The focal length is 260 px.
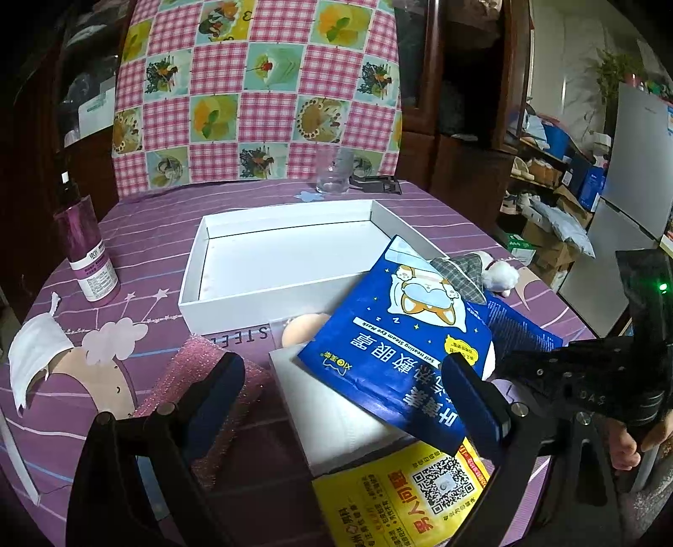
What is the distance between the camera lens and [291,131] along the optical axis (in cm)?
51.7

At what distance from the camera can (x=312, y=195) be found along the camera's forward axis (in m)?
0.516

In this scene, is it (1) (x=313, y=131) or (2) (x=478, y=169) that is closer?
(1) (x=313, y=131)

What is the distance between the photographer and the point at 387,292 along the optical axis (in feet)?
0.521

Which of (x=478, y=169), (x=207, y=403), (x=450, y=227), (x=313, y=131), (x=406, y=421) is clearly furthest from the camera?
(x=478, y=169)

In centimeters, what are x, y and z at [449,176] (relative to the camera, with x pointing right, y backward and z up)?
(34.0, -71.7, 33.3)

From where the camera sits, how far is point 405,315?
14.7cm

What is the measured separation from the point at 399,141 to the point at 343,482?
0.718m

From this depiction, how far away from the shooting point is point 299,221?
0.382 metres

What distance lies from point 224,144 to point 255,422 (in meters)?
0.581

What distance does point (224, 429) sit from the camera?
133 mm

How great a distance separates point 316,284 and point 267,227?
194 millimetres

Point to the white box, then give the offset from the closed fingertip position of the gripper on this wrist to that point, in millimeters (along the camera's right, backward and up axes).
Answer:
(274, 261), offset (-83, -178, 60)

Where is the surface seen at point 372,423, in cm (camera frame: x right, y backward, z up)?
(1.5, -11.7, -7.1)

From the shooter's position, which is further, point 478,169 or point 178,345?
point 478,169

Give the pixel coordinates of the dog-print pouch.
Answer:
(400, 349)

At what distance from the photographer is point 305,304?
226mm

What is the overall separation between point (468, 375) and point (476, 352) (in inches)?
2.47

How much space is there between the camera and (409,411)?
0.366ft
